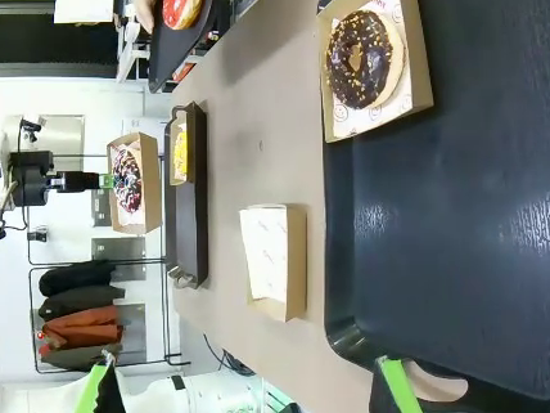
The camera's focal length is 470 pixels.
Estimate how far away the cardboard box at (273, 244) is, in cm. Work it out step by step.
Real size ≈ 15.0 cm
Endpoints: (273, 205), (273, 318)
Size in pixels = 318 - 205 = 113 px
Distance = focal length · real size / size in pixels = 470 · 15.0 / 113 = 62.4 cm
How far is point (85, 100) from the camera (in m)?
3.94
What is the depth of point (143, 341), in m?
4.28
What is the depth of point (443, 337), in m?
0.35
